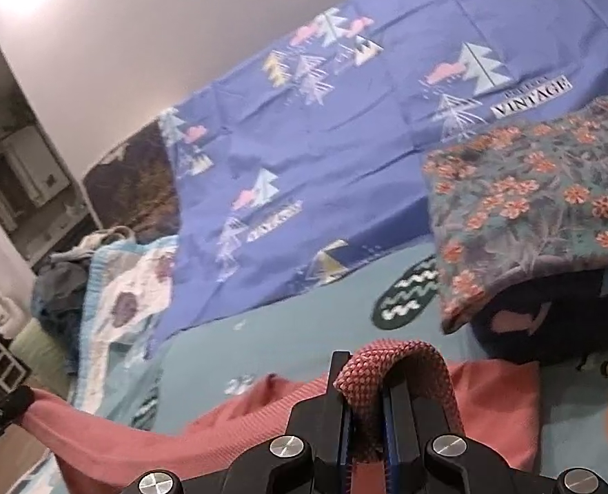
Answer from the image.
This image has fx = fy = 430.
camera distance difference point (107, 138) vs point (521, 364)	53.5 in
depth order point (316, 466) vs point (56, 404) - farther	point (56, 404)
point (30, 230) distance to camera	127.5 in
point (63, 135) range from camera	67.0 in
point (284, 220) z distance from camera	36.2 in
